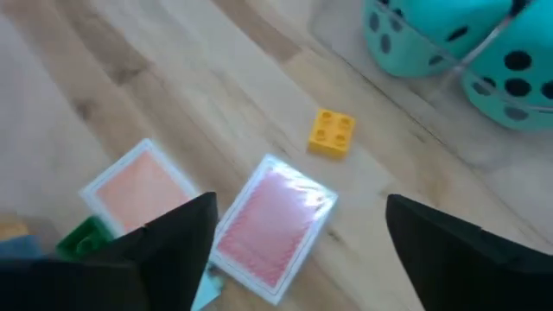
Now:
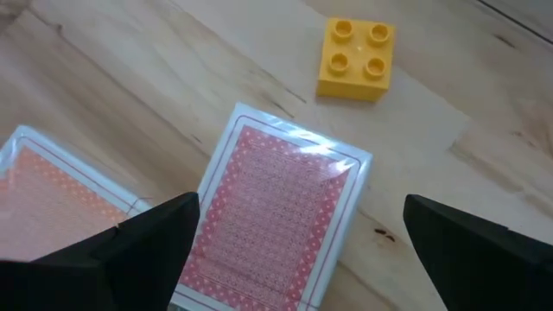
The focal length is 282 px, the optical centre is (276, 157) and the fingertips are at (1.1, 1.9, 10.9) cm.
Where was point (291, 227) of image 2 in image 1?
[285, 229]
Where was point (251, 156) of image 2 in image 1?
[269, 185]
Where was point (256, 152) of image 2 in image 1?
[272, 183]
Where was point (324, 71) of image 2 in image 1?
[312, 136]
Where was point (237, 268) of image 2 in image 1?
[251, 247]
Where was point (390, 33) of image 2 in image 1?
[351, 123]
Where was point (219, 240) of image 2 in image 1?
[243, 229]
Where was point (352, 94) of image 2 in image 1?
[326, 152]
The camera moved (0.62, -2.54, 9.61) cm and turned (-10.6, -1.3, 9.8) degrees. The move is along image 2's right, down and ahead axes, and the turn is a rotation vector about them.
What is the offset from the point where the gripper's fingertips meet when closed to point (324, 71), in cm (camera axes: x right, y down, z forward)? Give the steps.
In image 1: (312, 136)
Lens distortion: small
Without the rotation = (312, 136) rotated by (10.6, 1.3, -9.8) degrees = (311, 76)
Shift in x = 311 - 324 = -13 px
Pixels from centre = 311 - 276 = 35 px
Depth = (focal length · move right - pixels from centre · move ahead) / shift = (282 · 0.62 - 35 · 9.61) / (-13) = (174.84 - 336.35) / (-13) = -161.51 / (-13) = 12.4 cm
Right of the camera = (x - centre x) · depth / focal length = (324 - 276) · 12.4 / 282 = 2.1 cm
Down from the camera = (y - centre y) · depth / focal length = (71 - 157) · 12.4 / 282 = -3.8 cm
Offset = (right, down, depth) - fingertips = (2.1, -3.8, 12.4) - (1.1, 1.9, 10.9) = (1.0, -5.7, 1.5) cm
Would the fingertips close on that exact spot? no
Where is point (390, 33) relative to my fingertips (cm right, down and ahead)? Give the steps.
In image 1: (351, 123)
Lens distortion: small
Without the rotation = (351, 123) rotated by (10.6, 1.3, -9.8) degrees = (350, 54)
Shift in x = 350 - 390 = -40 px
Pixels from centre = 350 - 276 = 74 px
Depth = (focal length · move right - pixels from centre · move ahead) / shift = (282 · 0.62 - 74 · 9.61) / (-40) = (174.84 - 711.14) / (-40) = -536.3 / (-40) = 13.4 cm
Right of the camera = (x - centre x) · depth / focal length = (390 - 276) · 13.4 / 282 = 5.4 cm
Down from the camera = (y - centre y) · depth / focal length = (33 - 157) · 13.4 / 282 = -5.9 cm
Offset = (right, down, depth) - fingertips = (5.4, -5.9, 13.4) - (1.1, 1.9, 10.9) = (4.3, -7.8, 2.5) cm
Would the fingertips close on that exact spot? no
